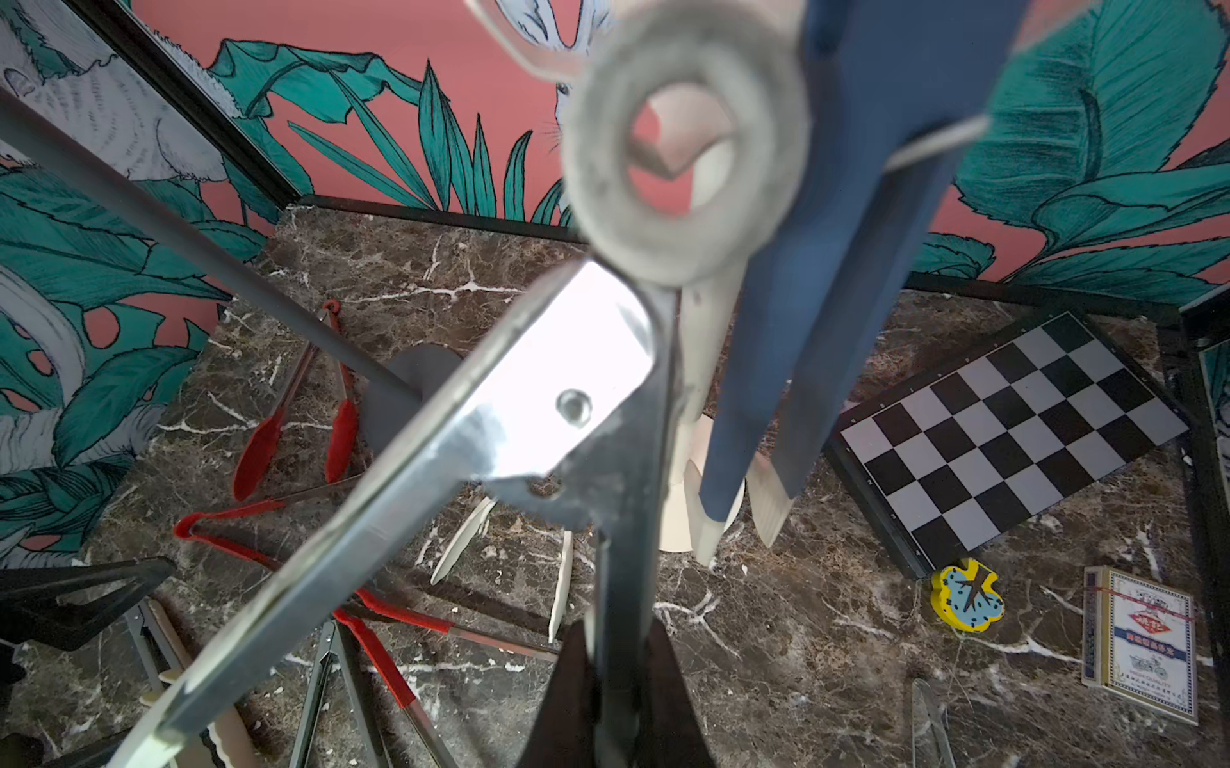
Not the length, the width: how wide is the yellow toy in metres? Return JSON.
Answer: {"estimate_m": 0.053}
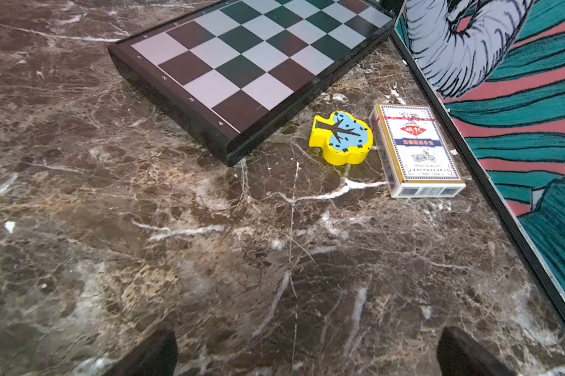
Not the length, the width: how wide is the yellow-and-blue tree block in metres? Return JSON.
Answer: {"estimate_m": 0.054}
